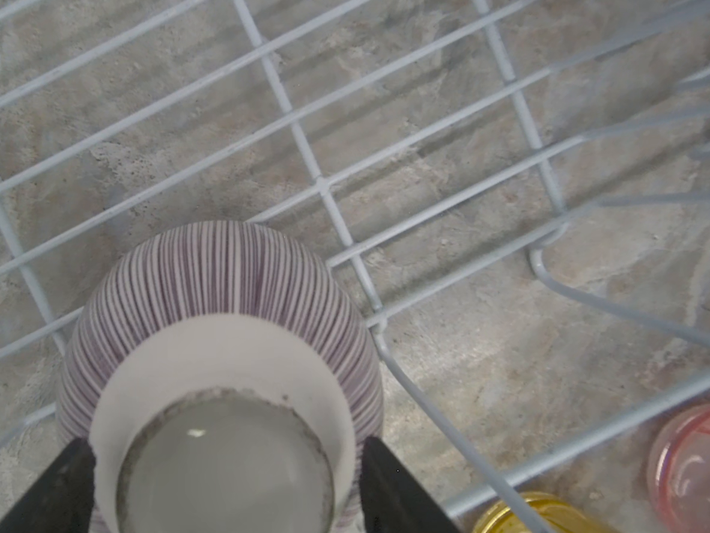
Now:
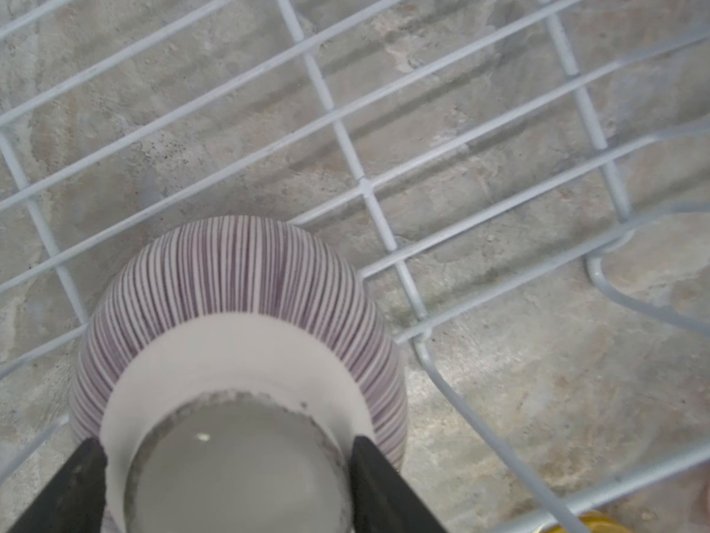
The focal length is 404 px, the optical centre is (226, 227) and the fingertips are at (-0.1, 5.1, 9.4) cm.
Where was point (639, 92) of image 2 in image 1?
[572, 103]
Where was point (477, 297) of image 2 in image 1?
[428, 288]
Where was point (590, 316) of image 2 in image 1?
[537, 311]
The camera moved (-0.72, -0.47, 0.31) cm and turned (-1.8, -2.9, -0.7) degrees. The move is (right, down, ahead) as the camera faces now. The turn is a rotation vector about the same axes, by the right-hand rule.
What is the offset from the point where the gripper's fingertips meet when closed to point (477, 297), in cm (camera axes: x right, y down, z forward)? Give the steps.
Same point in image 1: (428, 288)
Lens distortion: small
Without the rotation = (428, 288) rotated by (1.8, 2.9, 0.7) degrees = (453, 279)
Disparity in x = 453 − 477 = -24 px
Pixels from centre = 453 − 226 = 227 px
Depth = (focal length × move right − pixels from centre × move ahead) / disparity = (404 × (-0.72) − 227 × 0.31) / (-24) = (-290.88 − 70.37) / (-24) = -361.25 / (-24) = 15.1 cm
Right of the camera ≈ 9.4 cm
Down from the camera ≈ 2.4 cm
From the fingertips = (right, down, depth) − fingertips = (9.4, 2.4, 15.1) − (-0.1, 5.1, 9.4) = (9.5, -2.7, 5.7) cm
Would closing now pinch that exact spot? no
